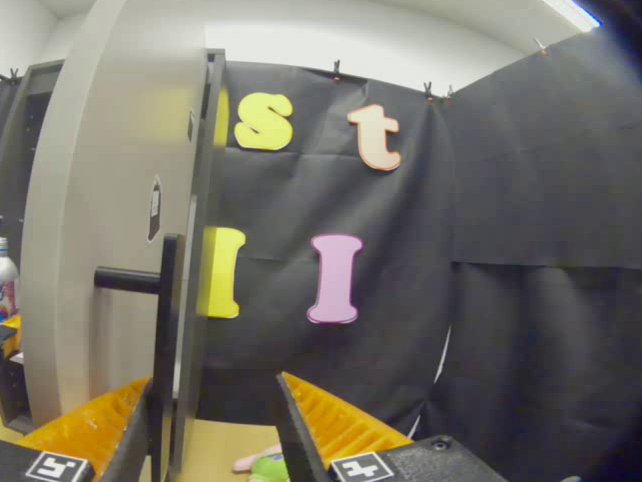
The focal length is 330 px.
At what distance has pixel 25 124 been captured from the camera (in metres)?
0.346

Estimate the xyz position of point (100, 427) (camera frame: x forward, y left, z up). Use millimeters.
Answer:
(70, 66, -71)

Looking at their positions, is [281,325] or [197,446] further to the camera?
[281,325]

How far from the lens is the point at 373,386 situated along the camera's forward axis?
0.943 m

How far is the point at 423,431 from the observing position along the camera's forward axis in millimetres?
915

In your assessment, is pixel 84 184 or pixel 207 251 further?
pixel 207 251

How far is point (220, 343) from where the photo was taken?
2.853 feet

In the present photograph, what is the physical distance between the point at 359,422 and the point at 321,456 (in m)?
0.025

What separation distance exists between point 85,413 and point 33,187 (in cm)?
9.1

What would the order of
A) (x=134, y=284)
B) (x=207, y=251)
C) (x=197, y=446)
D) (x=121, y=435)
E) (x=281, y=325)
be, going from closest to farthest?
(x=121, y=435)
(x=134, y=284)
(x=207, y=251)
(x=197, y=446)
(x=281, y=325)

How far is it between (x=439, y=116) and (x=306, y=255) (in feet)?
2.463

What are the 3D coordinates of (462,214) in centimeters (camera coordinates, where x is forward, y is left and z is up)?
(97.6, -47.0, 9.8)

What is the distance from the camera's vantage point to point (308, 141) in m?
0.937

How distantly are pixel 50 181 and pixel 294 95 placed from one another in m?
1.003

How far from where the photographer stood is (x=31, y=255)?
0.065 meters

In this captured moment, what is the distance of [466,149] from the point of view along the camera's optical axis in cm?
96.2

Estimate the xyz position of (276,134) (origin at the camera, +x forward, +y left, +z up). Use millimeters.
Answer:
(916, 117, 361)

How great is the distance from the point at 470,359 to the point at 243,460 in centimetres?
72.7

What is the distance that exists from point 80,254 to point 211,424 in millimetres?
878

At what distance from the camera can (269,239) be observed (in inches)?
35.68

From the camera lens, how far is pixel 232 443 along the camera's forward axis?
2.146 feet

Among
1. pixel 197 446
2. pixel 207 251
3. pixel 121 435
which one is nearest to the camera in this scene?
pixel 121 435
